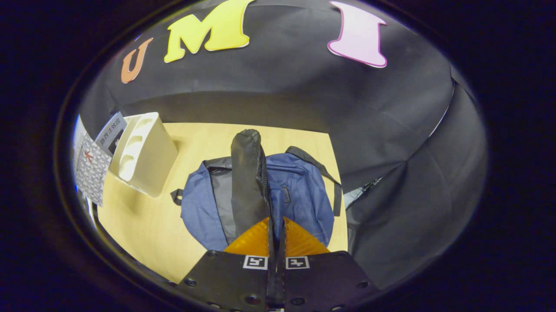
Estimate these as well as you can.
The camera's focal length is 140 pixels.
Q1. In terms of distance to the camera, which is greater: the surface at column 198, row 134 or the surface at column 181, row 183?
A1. The surface at column 198, row 134

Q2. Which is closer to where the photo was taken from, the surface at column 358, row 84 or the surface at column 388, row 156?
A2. The surface at column 358, row 84

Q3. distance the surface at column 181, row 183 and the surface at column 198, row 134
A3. 249 mm

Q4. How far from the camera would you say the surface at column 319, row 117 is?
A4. 469 mm

